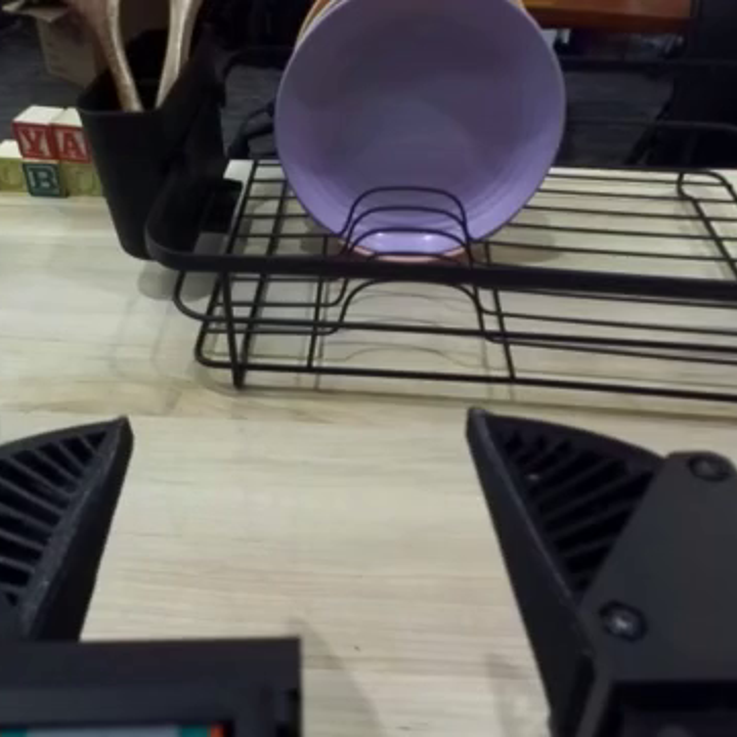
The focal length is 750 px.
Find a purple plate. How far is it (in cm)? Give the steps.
Position in the image: (424, 99)
Edges: (277, 127), (561, 127)
Apparent span = 561 - 277 = 284 px
Real span ≈ 17.5 cm
Distance from the camera = focal length · real span / apparent span = 750 · 17.5 / 284 = 46.2 cm
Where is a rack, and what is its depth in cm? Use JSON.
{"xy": [637, 285], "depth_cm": 33.7}
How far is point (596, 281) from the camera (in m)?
0.339
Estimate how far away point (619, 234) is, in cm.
55.1
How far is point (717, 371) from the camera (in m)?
0.433
